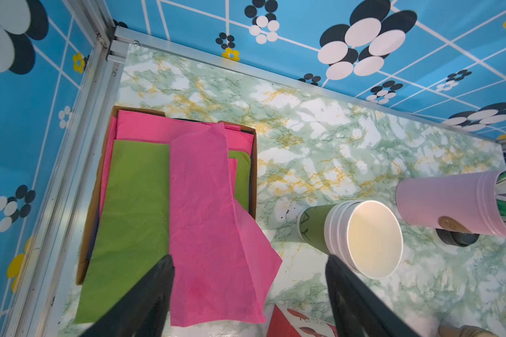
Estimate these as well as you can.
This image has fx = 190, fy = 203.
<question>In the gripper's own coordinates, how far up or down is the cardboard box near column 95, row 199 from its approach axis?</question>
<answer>Down: 6.2 cm</answer>
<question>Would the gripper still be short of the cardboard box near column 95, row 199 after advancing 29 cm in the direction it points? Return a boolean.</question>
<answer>False</answer>
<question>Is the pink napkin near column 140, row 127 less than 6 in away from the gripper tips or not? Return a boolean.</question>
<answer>False</answer>
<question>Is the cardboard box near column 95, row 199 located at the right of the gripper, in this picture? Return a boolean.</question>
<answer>False</answer>
